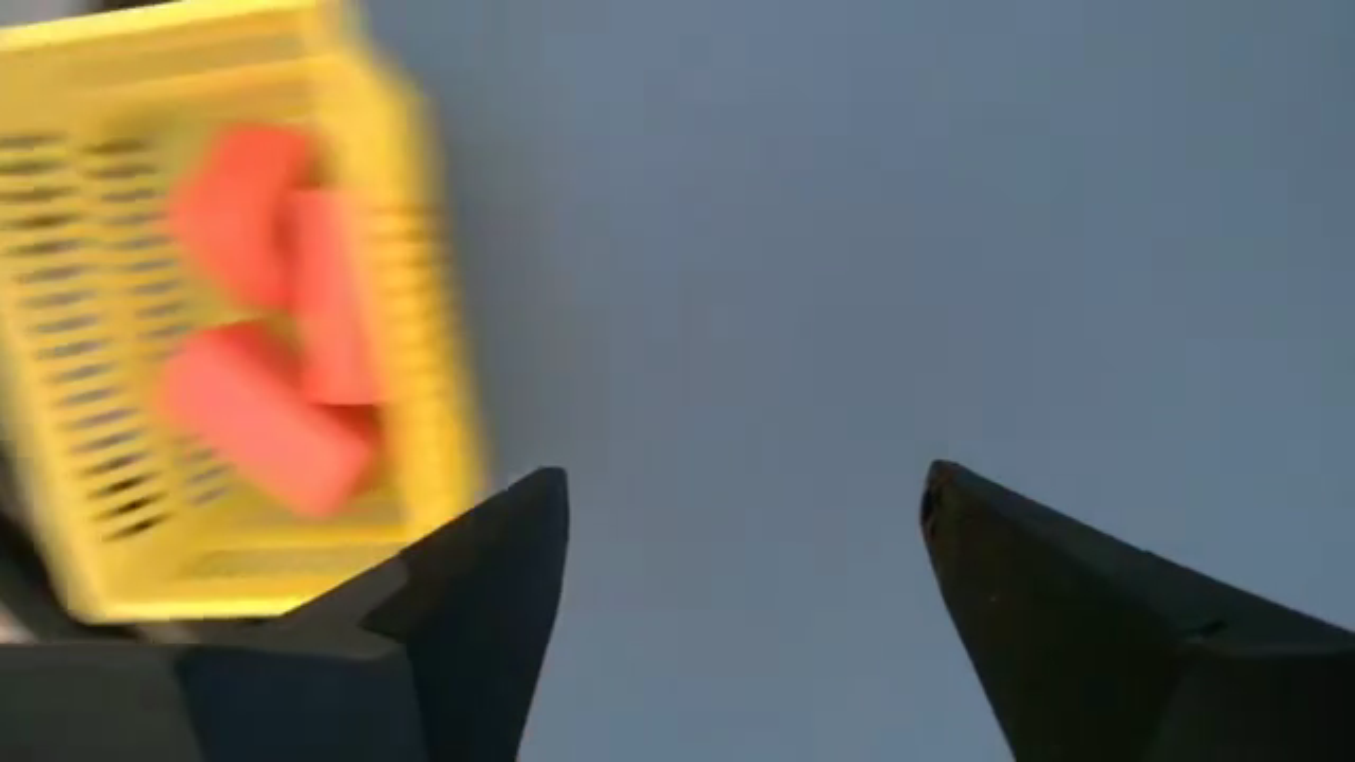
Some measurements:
Would the red block @ (x=299, y=445) get closer to the centre if the camera's view shifted left? Yes.
If you push the red block @ (x=299, y=445) toward the centre of the photo, on which side of it are you, left or right? Left.
